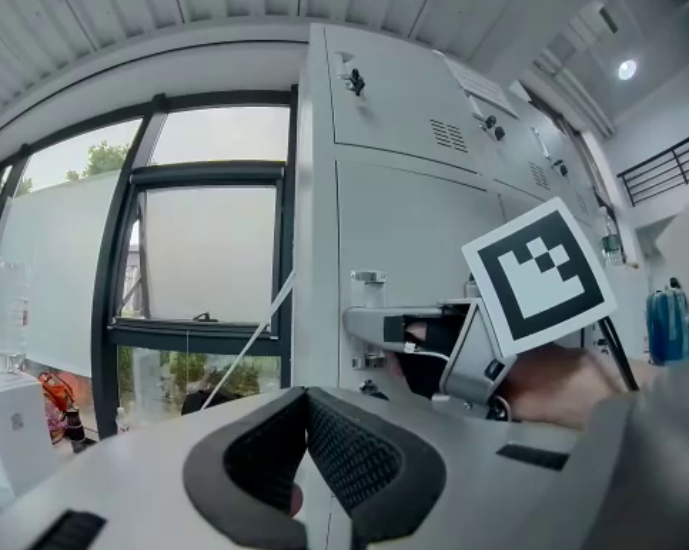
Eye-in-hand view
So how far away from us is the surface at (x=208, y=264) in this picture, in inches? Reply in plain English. The surface at (x=208, y=264) appears at a camera distance of 37.8 inches.
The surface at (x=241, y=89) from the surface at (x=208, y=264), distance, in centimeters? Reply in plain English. The distance of the surface at (x=241, y=89) from the surface at (x=208, y=264) is about 119.0 centimeters.
